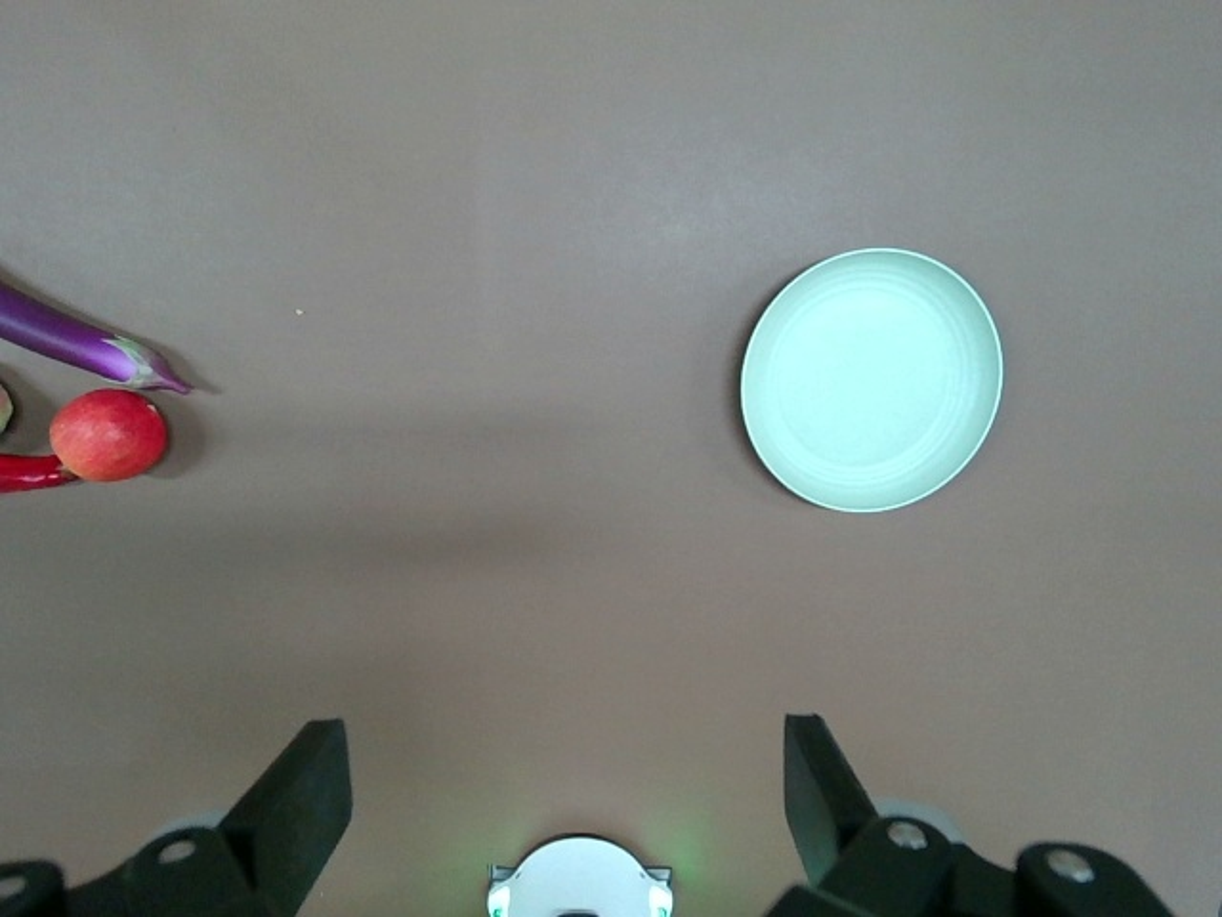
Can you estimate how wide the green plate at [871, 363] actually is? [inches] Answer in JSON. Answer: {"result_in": 8.8}
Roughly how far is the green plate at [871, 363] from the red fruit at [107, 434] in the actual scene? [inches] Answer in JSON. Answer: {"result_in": 25.0}
